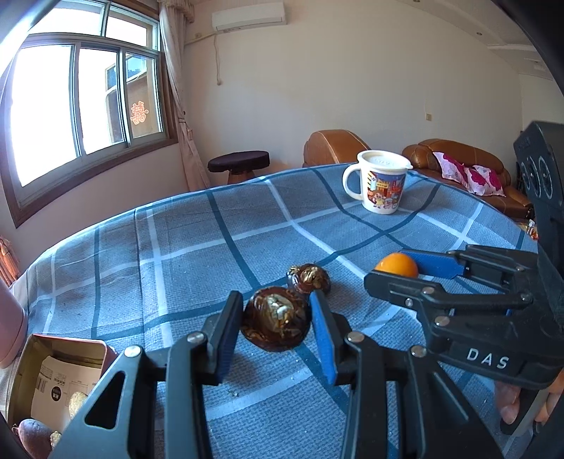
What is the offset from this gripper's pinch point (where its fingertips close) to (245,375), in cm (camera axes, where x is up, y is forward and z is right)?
(-6.9, 1.3, -2.3)

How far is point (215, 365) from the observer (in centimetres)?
6.7

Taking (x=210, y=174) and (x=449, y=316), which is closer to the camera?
(x=449, y=316)

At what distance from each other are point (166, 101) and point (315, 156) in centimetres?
160.4

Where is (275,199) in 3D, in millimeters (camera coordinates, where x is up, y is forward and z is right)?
(71, 356, 0)

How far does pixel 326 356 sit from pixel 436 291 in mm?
65

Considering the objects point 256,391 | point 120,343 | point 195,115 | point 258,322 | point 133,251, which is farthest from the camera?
point 195,115

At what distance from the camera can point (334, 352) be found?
72 millimetres

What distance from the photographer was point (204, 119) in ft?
6.817

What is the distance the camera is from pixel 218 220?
0.318 metres

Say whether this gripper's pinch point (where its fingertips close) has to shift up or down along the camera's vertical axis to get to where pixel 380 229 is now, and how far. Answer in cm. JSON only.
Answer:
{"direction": "up", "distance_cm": 5.4}

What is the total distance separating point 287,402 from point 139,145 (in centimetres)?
195.7

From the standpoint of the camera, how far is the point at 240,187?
35.5 cm

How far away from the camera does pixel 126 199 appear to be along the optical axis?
1274mm

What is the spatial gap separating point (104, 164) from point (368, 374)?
1.583m

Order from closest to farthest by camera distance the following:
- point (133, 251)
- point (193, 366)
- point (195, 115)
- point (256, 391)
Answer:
1. point (193, 366)
2. point (256, 391)
3. point (133, 251)
4. point (195, 115)

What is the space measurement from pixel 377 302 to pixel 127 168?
67.13 inches

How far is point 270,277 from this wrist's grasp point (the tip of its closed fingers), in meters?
0.111

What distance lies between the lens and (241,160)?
183.7cm

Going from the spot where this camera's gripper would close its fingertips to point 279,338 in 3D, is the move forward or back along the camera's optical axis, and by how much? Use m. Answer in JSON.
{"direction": "back", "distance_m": 0.027}

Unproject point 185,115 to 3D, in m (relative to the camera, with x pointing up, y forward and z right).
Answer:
(1.389, 1.938, -0.992)

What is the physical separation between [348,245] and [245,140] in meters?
2.285

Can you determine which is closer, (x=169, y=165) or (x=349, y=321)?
(x=349, y=321)

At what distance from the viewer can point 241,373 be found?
145 mm

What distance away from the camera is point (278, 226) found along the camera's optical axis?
33.1cm

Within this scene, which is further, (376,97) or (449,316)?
(376,97)

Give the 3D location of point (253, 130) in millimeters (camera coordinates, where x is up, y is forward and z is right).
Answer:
(1232, 2153, -250)
